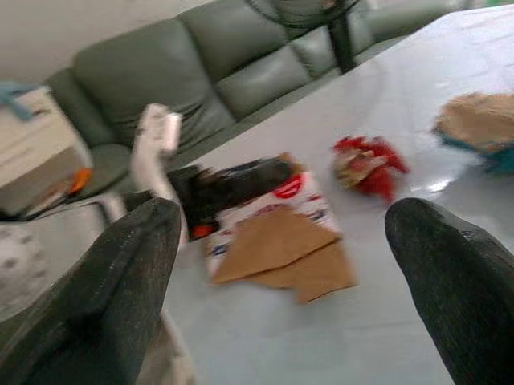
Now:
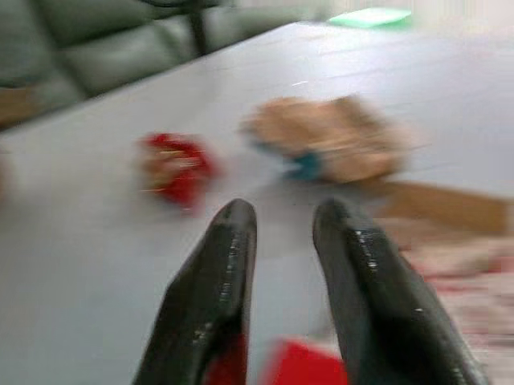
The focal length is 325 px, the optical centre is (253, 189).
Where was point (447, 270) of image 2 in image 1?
out of view
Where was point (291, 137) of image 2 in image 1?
[485, 130]
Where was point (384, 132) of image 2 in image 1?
out of view
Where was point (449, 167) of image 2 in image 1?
out of view
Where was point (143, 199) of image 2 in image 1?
[338, 195]
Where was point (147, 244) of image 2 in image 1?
[354, 229]
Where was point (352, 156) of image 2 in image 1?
out of view
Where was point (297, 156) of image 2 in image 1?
[494, 147]
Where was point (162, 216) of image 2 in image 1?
[360, 208]
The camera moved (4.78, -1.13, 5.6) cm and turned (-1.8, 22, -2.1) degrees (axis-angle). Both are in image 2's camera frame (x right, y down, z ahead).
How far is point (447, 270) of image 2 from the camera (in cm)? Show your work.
Match in image 1: out of view, so can't triangulate
Estimated depth ≈ 17.5 cm
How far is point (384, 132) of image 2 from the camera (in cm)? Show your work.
Match in image 1: out of view, so can't triangulate
Estimated depth ≈ 24.4 cm
